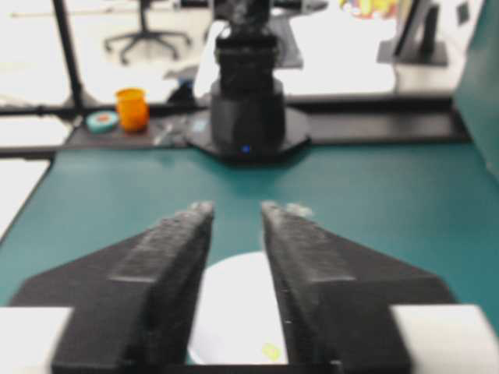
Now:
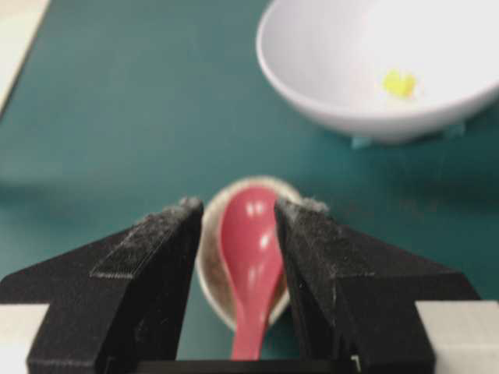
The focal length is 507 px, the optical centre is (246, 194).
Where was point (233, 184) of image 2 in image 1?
out of view
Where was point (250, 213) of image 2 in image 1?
out of view
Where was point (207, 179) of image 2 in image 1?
out of view
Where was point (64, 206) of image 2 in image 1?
out of view
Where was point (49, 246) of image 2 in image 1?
out of view
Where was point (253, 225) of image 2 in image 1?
out of view
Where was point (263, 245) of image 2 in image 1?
out of view
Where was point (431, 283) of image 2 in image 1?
on the gripper
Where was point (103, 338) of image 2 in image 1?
on the gripper
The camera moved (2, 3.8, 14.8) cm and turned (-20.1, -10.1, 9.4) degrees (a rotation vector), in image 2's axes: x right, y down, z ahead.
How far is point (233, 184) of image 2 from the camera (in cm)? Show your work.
Same point in image 1: out of view, so can't triangulate
Depth by eye ≈ 32.5 cm
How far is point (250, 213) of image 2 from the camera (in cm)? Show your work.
Same point in image 1: out of view, so can't triangulate
Depth by eye ≈ 27.2 cm
